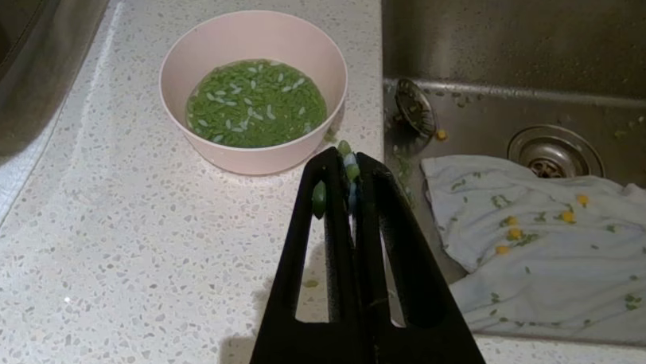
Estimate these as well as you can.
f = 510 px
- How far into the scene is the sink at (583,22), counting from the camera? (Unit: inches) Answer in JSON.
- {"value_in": 23.5}
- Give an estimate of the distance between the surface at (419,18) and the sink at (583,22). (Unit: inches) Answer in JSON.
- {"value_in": 7.2}
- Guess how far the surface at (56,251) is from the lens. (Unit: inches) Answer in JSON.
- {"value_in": 12.1}
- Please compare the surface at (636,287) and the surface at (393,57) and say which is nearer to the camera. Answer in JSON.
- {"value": "surface at (636,287)"}
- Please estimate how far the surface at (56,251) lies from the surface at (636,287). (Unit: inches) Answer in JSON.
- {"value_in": 21.8}
